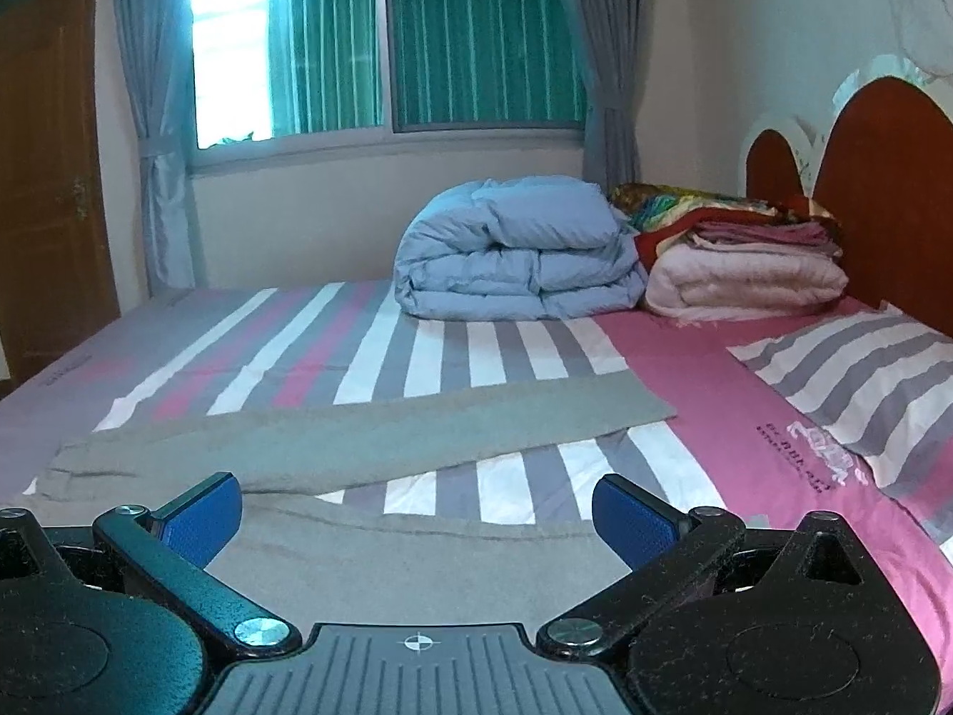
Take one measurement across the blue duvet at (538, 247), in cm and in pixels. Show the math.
True span ≈ 50.6 cm
Opposite edges: (397, 253), (634, 244)
Apparent span = √((634 - 397)² + (253 - 244)²) = 237 px
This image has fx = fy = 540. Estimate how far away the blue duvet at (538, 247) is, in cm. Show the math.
Distance from the camera = focal length × true span / apparent span = 540 × 50.6 / 237 = 115.3 cm
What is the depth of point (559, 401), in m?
0.729
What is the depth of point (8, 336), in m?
2.003
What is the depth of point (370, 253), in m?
1.900
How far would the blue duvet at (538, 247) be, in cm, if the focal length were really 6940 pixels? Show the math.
Distance from the camera = focal length × true span / apparent span = 6940 × 50.6 / 237 = 1481.7 cm
